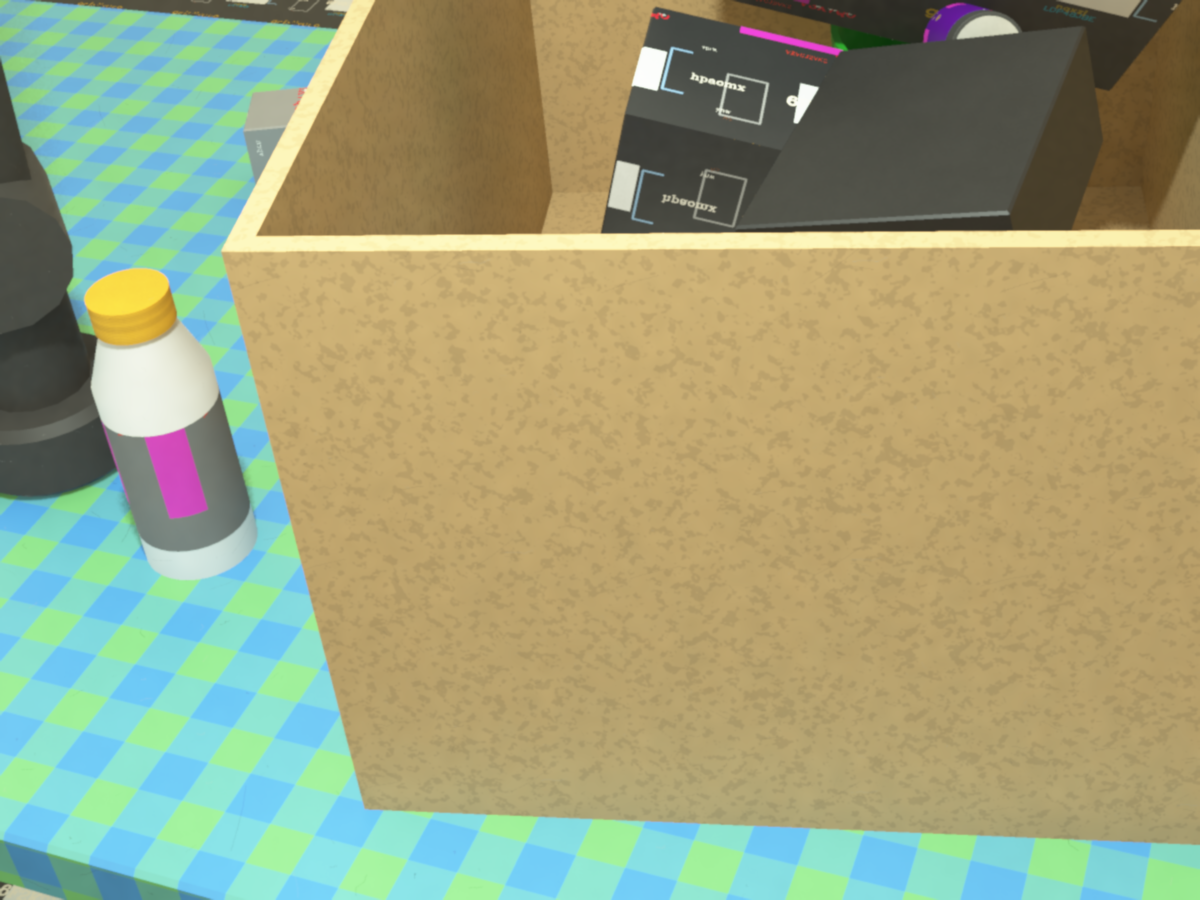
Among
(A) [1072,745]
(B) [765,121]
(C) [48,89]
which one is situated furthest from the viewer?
(C) [48,89]

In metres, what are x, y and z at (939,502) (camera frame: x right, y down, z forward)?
(0.092, 0.014, 0.479)

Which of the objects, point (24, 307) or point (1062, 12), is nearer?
point (1062, 12)

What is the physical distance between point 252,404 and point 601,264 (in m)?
0.368

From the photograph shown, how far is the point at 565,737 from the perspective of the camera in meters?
0.558

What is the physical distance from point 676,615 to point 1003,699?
0.328 feet

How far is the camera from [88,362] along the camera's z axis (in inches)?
29.38

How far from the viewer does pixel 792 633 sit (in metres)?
0.517

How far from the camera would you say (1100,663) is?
1.672ft

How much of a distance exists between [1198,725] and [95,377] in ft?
1.295

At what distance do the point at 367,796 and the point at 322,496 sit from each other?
0.430ft

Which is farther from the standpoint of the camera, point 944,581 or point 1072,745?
point 1072,745

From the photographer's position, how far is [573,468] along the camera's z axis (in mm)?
488

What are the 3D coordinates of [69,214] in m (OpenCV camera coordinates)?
(-0.275, -0.122, 0.922)

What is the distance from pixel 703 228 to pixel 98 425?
268 mm

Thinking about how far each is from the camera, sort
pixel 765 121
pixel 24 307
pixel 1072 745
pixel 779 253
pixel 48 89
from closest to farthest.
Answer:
1. pixel 779 253
2. pixel 1072 745
3. pixel 765 121
4. pixel 24 307
5. pixel 48 89

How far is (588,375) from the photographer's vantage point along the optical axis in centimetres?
46.7

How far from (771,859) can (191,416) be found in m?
0.263

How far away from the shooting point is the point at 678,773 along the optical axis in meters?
0.562

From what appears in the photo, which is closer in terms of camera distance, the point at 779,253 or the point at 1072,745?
the point at 779,253

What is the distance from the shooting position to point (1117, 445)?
46.0 cm

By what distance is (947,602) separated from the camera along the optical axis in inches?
19.76

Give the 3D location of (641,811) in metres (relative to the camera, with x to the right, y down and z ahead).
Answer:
(0.013, 0.117, 0.576)
